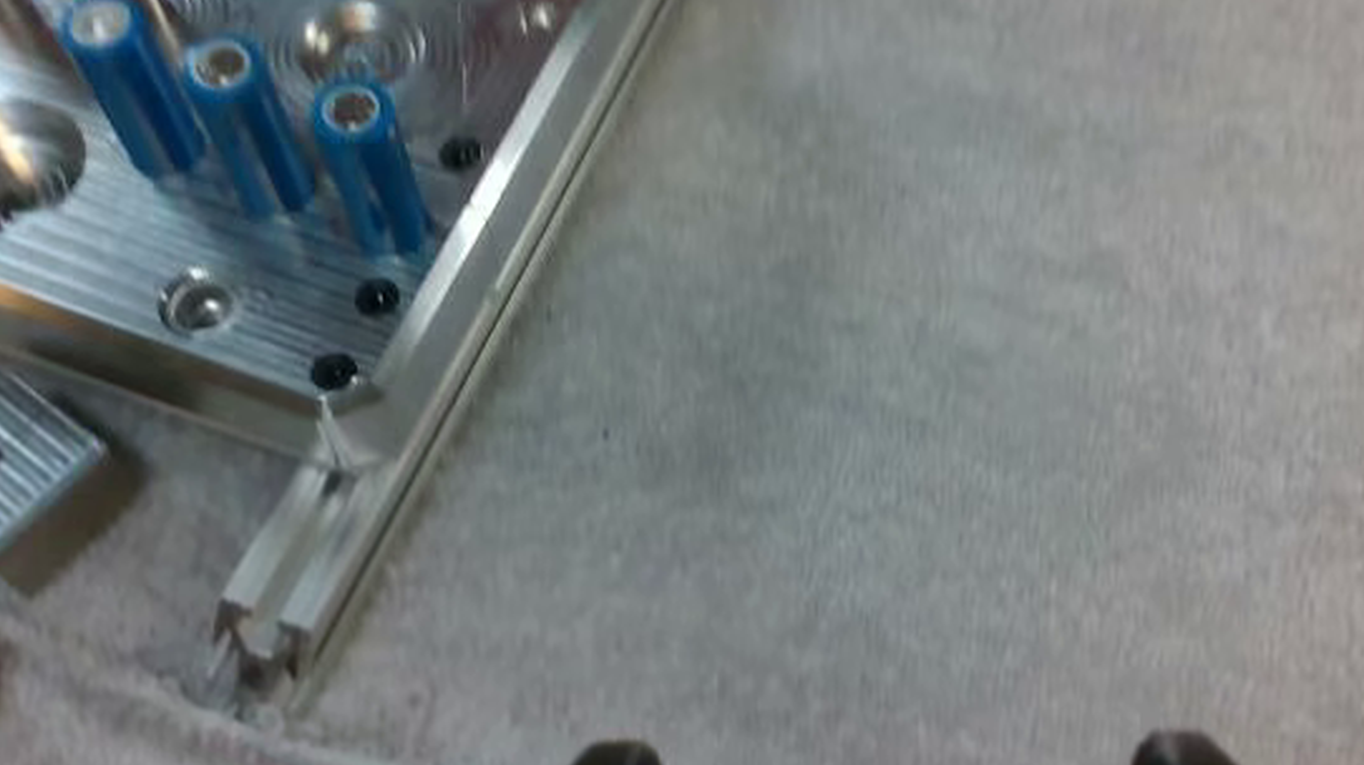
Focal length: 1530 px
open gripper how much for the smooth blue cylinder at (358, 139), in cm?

Approx. 2 cm.

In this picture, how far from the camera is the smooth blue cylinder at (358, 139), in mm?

Approx. 338 mm.

